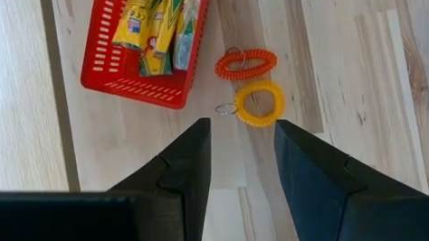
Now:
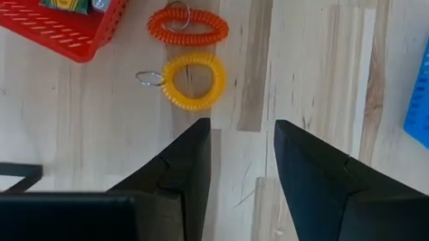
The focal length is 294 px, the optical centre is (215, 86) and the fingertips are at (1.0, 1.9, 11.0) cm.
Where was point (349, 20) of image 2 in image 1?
[375, 24]
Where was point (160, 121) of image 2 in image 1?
[240, 141]
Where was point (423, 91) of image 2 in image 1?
out of view
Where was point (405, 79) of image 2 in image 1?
out of view
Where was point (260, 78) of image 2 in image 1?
[311, 89]
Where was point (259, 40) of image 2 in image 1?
[303, 59]
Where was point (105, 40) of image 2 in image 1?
[189, 89]
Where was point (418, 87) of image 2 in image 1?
out of view
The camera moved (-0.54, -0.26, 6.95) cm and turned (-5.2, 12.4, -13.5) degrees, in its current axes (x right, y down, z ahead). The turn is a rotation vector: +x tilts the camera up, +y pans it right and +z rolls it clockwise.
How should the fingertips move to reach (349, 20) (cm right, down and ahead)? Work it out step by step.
Same point in image 1: (375, 24)
Lens distortion: small
Without the rotation = (375, 24) rotated by (5.2, -12.4, 13.5) degrees = (314, 32)
Shift in x = 314 - 349 = -35 px
Pixels from centre = 314 - 215 = 99 px
Depth = (focal length * move right - pixels from centre * move ahead) / shift = (294 * (-0.54) - 99 * 6.95) / (-35) = (-158.76 - 688.05) / (-35) = -846.81 / (-35) = 24.2 cm
Right of the camera = (x - centre x) * depth / focal length = (349 - 215) * 24.2 / 294 = 11.0 cm
Down from the camera = (y - centre y) * depth / focal length = (20 - 86) * 24.2 / 294 = -5.4 cm
From the fingertips = (right, down, depth) - fingertips = (11.0, -5.4, 24.2) - (1.0, 1.9, 11.0) = (10.0, -7.3, 13.2) cm
Between the fingers? no
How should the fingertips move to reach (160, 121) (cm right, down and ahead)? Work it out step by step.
Same point in image 1: (240, 141)
Lens distortion: small
Without the rotation = (240, 141) rotated by (5.2, -12.4, 13.5) degrees = (166, 111)
Shift in y = 111 - 121 = -10 px
Pixels from centre = 111 - 86 = 25 px
Depth = (focal length * move down - pixels from centre * move ahead) / shift = (294 * (-0.26) - 25 * 6.95) / (-10) = (-76.44 - 173.75) / (-10) = -250.19 / (-10) = 25.0 cm
Right of the camera = (x - centre x) * depth / focal length = (160 - 215) * 25.0 / 294 = -4.7 cm
Down from the camera = (y - centre y) * depth / focal length = (121 - 86) * 25.0 / 294 = 3.0 cm
From the fingertips = (right, down, depth) - fingertips = (-4.7, 3.0, 25.0) - (1.0, 1.9, 11.0) = (-5.7, 1.1, 14.0) cm
Between the fingers? no
